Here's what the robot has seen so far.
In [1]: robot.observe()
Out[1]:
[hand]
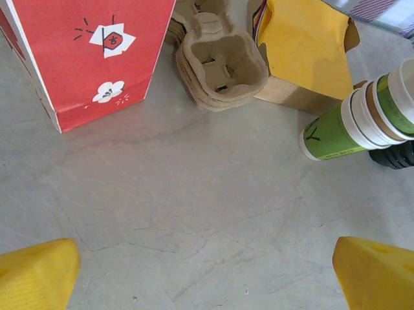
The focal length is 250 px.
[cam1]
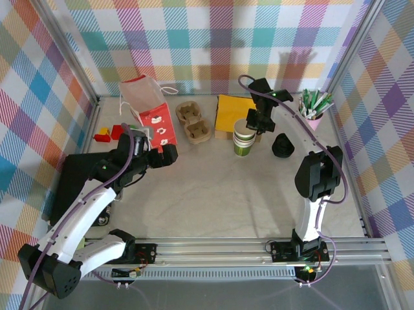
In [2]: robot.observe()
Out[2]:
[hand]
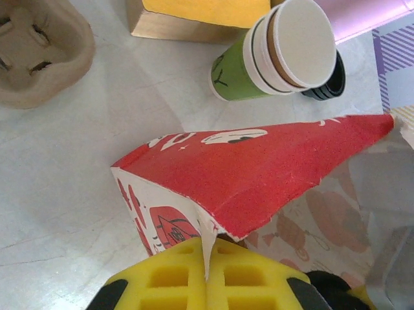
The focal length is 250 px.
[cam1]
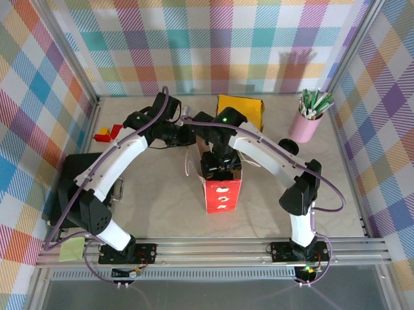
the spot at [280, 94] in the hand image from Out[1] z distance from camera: 15.8 inches.
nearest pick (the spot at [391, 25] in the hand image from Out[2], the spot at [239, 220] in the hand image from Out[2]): The spot at [239, 220] in the hand image from Out[2].
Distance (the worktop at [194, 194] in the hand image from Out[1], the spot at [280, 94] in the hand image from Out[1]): 8.4 inches.
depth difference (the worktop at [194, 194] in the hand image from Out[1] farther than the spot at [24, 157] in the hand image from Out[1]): 2.4 inches.
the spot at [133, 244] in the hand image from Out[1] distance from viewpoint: 11.1 inches.
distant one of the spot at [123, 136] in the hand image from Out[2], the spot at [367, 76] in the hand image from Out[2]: The spot at [367, 76] in the hand image from Out[2].
